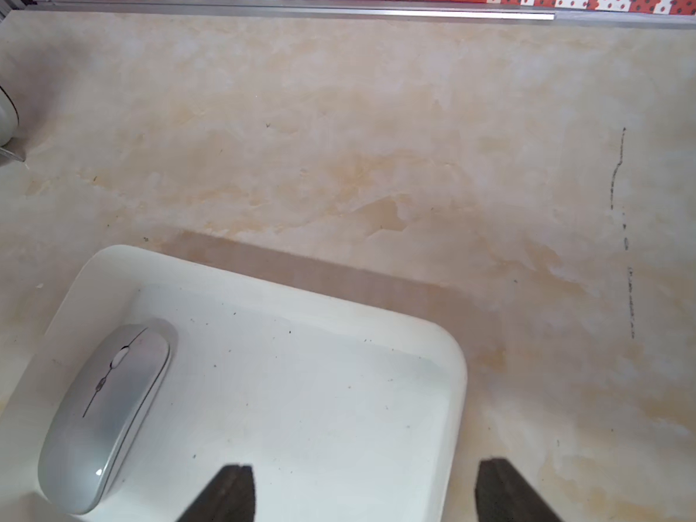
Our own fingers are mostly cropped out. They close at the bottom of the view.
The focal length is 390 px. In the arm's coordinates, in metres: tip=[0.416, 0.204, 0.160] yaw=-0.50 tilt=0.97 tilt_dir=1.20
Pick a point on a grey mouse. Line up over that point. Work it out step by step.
Grey mouse: at (112, 392)
Where the gripper would land: (407, 498)
Gap right in the image ≈ -0.185 m
Gap up in the image ≈ 0.054 m
Image right, in the arm's axes = (cos(yaw), sin(yaw)) = (cos(-0.50), sin(-0.50)) = (0.878, -0.479)
Image up, in the arm's axes = (-sin(yaw), cos(yaw)) = (0.479, 0.878)
Move = gap right · image right + gap up · image up = -0.185 · (0.878, -0.479) + 0.054 · (0.479, 0.878) = (-0.137, 0.136) m
Target = tip + move = (0.416, 0.204) + (-0.137, 0.136) = (0.279, 0.340) m
Length of the move = √((-0.137)² + 0.136²) = 0.193 m
Already lined up (within 0.02 m)? 0.193 ≥ 0.02, so no
